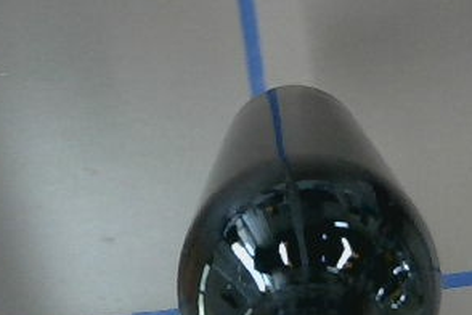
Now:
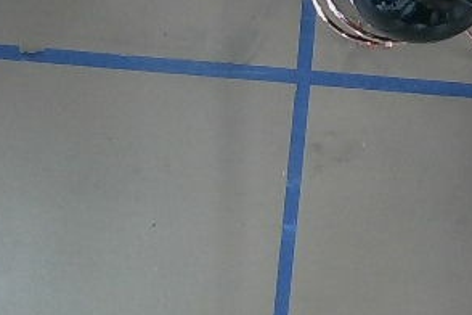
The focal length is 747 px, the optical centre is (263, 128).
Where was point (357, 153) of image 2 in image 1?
out of view
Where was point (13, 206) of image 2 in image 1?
[349, 87]
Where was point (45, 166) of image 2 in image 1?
[376, 35]
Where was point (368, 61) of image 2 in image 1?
out of view
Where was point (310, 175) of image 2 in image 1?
out of view
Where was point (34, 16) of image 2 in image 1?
out of view
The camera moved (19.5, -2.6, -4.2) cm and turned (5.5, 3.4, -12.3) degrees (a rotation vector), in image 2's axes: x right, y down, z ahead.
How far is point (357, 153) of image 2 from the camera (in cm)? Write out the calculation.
In image 1: out of view, so can't triangulate
Depth by eye ≈ 51.2 cm
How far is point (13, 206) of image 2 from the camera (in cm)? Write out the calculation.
In image 1: (349, 87)
Lens distortion: small
With the camera's turn undone = (349, 87) rotated by (-5.5, -3.4, 12.3) degrees = (304, 173)
Disparity in x = 304 - 13 = 291 px
Pixels from centre = 304 - 263 = 41 px
Depth = (focal length * move right - pixels from centre * move ahead) / disparity = (747 * 19.5 - 41 * (-4.2)) / 291 = (14566.5 - (-172.2)) / 291 = 14738.7 / 291 = 50.6 cm
